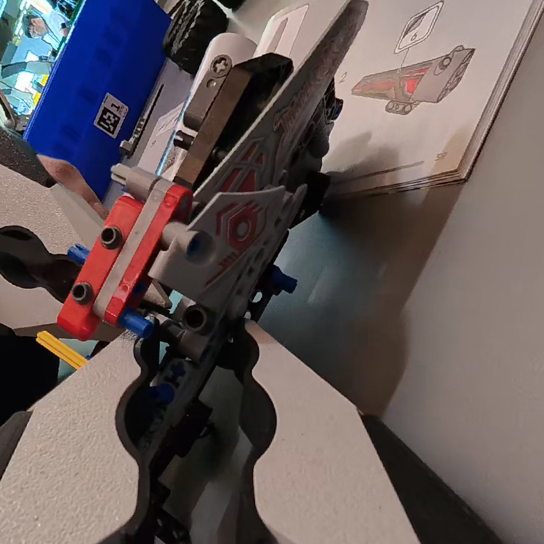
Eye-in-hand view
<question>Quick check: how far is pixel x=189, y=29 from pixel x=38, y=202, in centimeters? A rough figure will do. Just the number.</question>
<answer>31</answer>
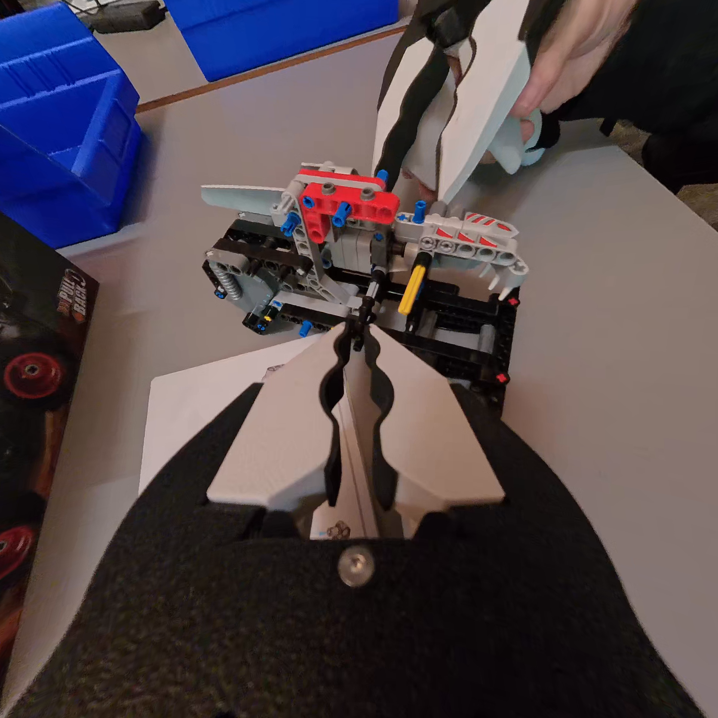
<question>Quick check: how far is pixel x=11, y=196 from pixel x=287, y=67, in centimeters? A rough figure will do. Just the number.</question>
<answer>34</answer>
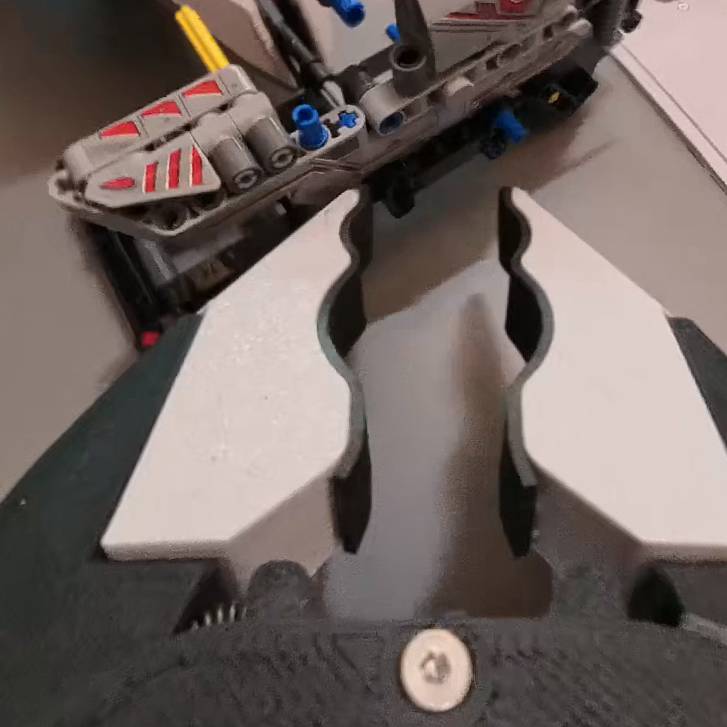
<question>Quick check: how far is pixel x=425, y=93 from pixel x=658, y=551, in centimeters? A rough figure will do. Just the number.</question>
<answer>10</answer>
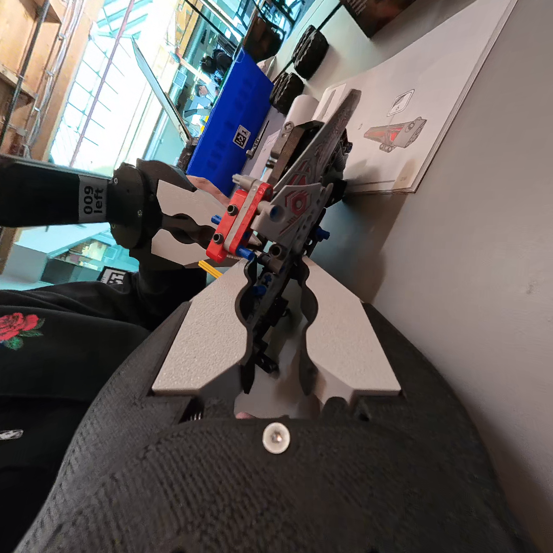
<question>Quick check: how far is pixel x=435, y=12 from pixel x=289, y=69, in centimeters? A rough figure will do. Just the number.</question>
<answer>45</answer>
